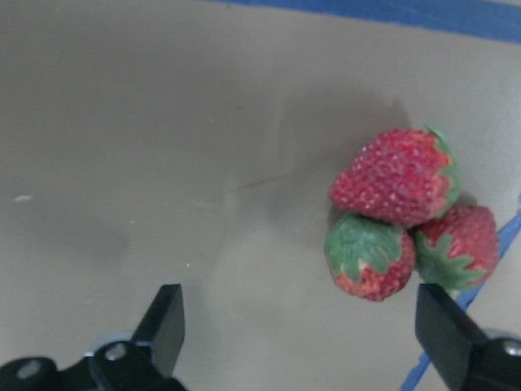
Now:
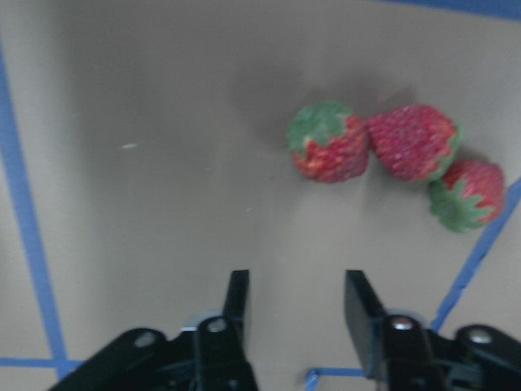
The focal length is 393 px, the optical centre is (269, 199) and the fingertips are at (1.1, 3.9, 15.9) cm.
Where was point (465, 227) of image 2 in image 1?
[452, 290]
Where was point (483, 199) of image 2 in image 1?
[473, 260]
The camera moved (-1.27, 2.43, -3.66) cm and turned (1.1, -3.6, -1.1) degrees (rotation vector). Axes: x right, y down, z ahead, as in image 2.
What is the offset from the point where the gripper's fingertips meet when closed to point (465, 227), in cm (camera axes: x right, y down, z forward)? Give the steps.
Same point in image 1: (452, 290)
Lens distortion: small
With the camera's turn undone = (452, 290) rotated by (-1.1, 3.6, 1.1) degrees = (482, 305)
Parallax in y = 305 - 227 = 78 px
Pixels from centre = 305 - 199 = 106 px
Depth = (focal length * move down - pixels from centre * move ahead) / parallax = (393 * 2.43 - 106 * (-3.66)) / 78 = (954.99 - (-387.96)) / 78 = 1342.95 / 78 = 17.2 cm
Right of the camera = (x - centre x) * depth / focal length = (465 - 269) * 17.2 / 393 = 8.6 cm
Down from the camera = (y - centre y) * depth / focal length = (227 - 199) * 17.2 / 393 = 1.2 cm
From the fingertips = (right, down, depth) - fingertips = (8.6, 1.2, 17.2) - (1.1, 3.9, 15.9) = (7.5, -2.7, 1.3) cm
Between the fingers? no
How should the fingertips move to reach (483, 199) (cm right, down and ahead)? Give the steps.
Same point in image 1: (473, 260)
Lens distortion: small
With the camera's turn undone = (473, 260) rotated by (-1.1, 3.6, 1.1) degrees = (505, 274)
Parallax in y = 274 - 199 = 75 px
Pixels from centre = 274 - 199 = 75 px
Depth = (focal length * move down - pixels from centre * move ahead) / parallax = (393 * 2.43 - 75 * (-3.66)) / 75 = (954.99 - (-274.5)) / 75 = 1229.49 / 75 = 16.4 cm
Right of the camera = (x - centre x) * depth / focal length = (483 - 269) * 16.4 / 393 = 8.9 cm
Down from the camera = (y - centre y) * depth / focal length = (199 - 199) * 16.4 / 393 = 0.0 cm
From the fingertips = (right, down, depth) - fingertips = (8.9, 0.0, 16.4) - (1.1, 3.9, 15.9) = (7.8, -3.9, 0.5) cm
Between the fingers? no
